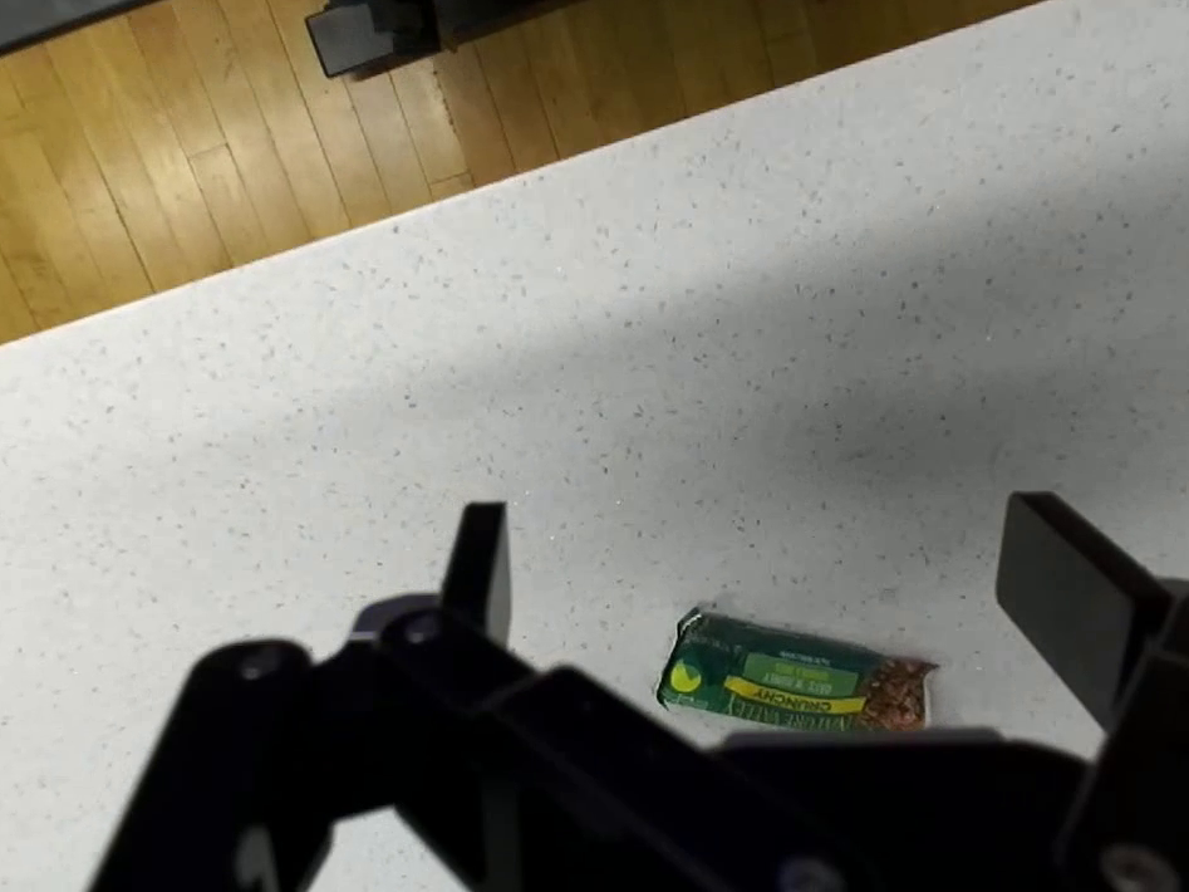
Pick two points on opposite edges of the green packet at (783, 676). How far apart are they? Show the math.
True size ≈ 12.5 cm
Opposite edges: (671, 656), (928, 702)
Size in the image = √((928 − 671)² + (702 − 656)²) = 261 px
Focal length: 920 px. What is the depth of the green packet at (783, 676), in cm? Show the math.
Distance = focal length × true size ÷ size in the image = 920 × 12.5 ÷ 261 = 44.1 cm
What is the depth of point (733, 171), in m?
0.374
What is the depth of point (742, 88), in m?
1.183
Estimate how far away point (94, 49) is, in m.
1.174
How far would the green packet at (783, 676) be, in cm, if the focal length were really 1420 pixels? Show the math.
Distance = focal length × true size ÷ size in the image = 1420 × 12.5 ÷ 261 = 68.0 cm
